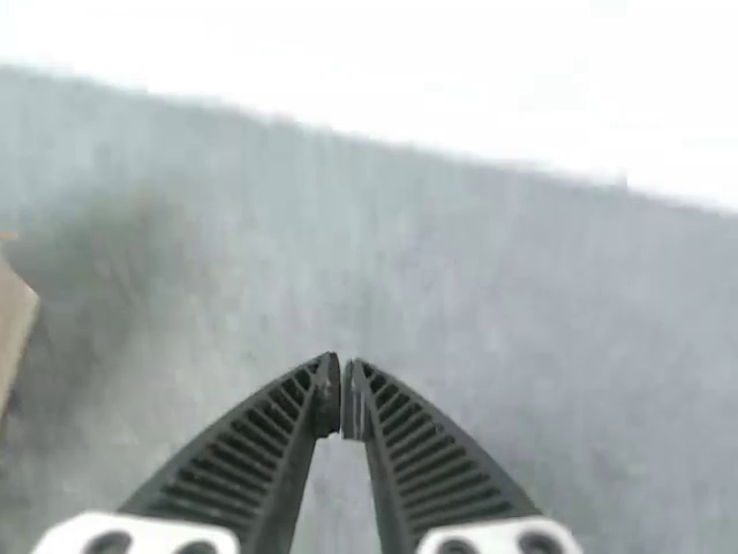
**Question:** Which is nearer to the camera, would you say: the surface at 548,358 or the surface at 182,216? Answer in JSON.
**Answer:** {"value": "surface at 548,358"}

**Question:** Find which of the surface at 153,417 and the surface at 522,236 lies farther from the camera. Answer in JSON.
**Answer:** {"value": "surface at 522,236"}

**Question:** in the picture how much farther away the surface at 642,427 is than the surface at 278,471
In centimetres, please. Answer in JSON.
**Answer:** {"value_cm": 21.6}

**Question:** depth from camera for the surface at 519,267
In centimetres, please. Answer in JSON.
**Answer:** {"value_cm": 38.1}

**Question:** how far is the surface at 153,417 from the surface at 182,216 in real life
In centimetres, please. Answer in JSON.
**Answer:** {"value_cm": 16.4}

